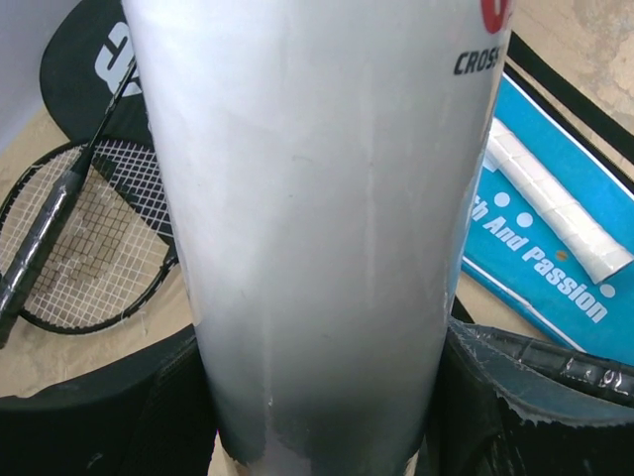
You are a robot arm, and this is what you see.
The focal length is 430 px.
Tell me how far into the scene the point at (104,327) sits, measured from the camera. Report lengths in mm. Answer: 388mm
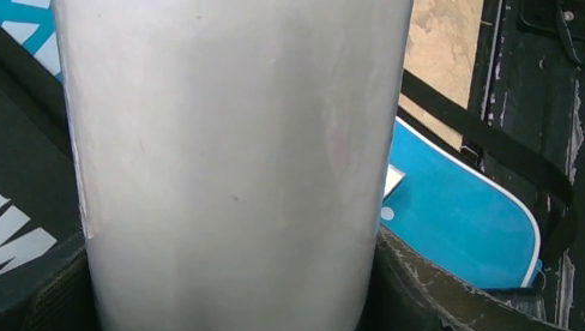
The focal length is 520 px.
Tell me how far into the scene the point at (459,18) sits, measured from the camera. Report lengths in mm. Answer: 435mm
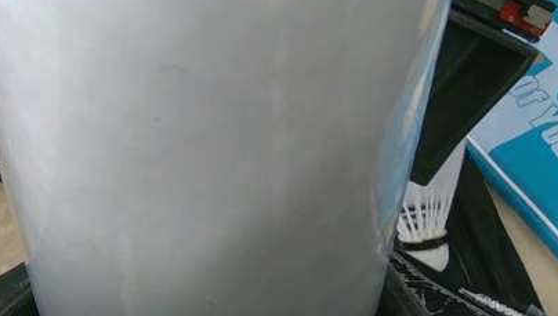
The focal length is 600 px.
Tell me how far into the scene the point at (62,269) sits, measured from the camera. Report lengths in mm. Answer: 77mm
